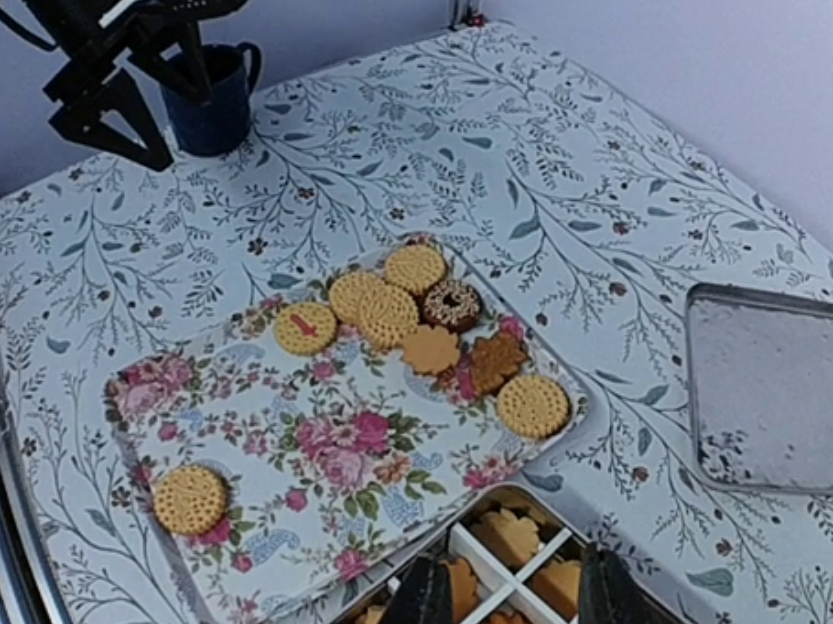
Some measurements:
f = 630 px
Prompt: With the camera turning leftward, would whatever is at the centre of the current view leave the shot later or earlier than the round golden cookie at (189, 502)? Format: JSON
Response: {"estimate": "earlier"}

Prompt: If the round golden cookie at (189, 502) is the target, which direction of camera turn would worsen the aim, left or right? Format: JSON
Response: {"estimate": "right"}

